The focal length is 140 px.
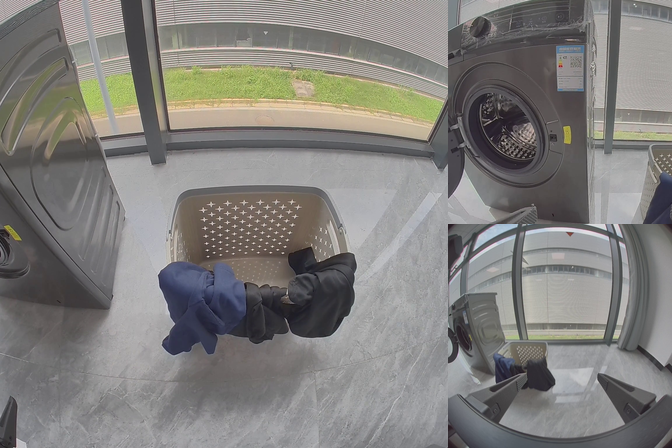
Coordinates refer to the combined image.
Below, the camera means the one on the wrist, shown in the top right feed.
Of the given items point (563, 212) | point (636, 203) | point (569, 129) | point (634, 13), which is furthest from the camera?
point (634, 13)

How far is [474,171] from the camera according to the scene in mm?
590

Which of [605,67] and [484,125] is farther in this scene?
[605,67]

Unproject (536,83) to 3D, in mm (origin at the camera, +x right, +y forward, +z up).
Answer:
(-62, 379, 73)

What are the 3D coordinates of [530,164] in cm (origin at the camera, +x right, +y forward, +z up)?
(-10.6, 47.9, -17.4)

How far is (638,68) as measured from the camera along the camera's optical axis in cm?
97.4

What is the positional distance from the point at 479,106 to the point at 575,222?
0.630 metres

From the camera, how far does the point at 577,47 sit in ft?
1.056

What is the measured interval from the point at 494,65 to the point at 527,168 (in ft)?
1.120

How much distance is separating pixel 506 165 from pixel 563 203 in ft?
0.883

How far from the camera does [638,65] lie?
38.11 inches

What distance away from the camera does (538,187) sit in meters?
0.500

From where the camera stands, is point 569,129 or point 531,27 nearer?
point 531,27

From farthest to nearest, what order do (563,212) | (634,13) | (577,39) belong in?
(634,13)
(563,212)
(577,39)

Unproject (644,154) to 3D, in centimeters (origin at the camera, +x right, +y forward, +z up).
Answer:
(67.8, 99.4, -34.0)

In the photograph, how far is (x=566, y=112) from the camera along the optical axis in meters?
0.379

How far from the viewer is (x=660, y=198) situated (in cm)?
31.6

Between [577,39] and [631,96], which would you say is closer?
[577,39]

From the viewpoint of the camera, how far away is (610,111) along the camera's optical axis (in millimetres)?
972

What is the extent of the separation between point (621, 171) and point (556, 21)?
0.922 metres

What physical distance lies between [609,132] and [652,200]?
2.268ft

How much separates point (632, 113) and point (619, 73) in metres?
0.346

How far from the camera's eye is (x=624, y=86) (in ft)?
3.426
